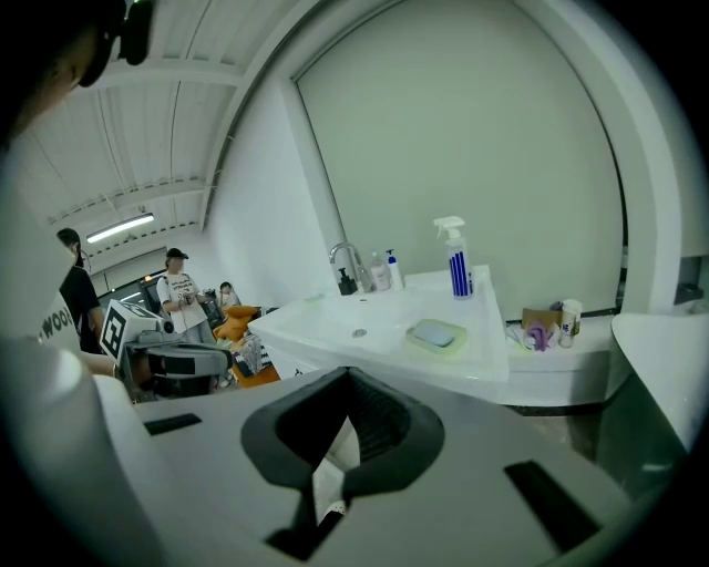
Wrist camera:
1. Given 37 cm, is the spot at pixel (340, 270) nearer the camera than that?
nope
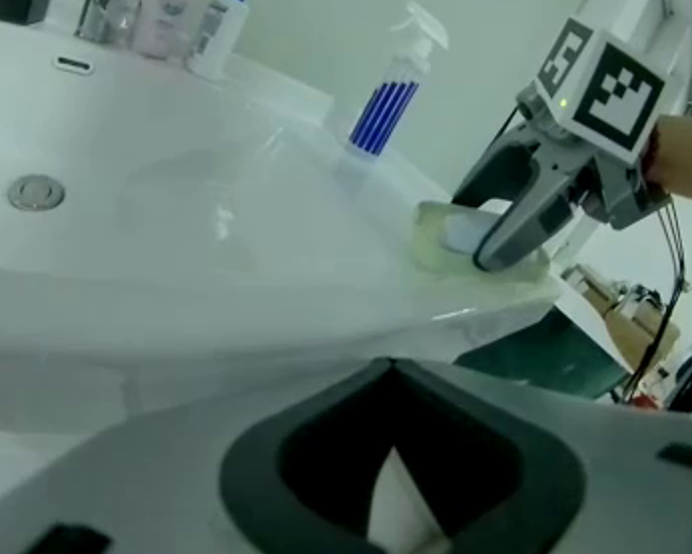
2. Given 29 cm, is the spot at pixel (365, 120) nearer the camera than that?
nope
